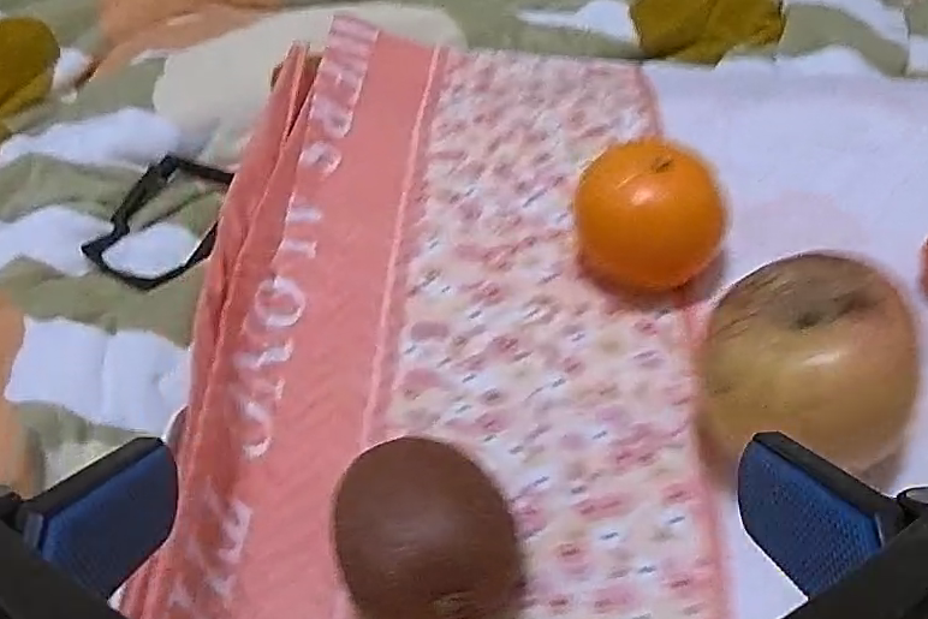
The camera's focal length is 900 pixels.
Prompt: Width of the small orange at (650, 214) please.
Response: Approx. 2.2 inches.

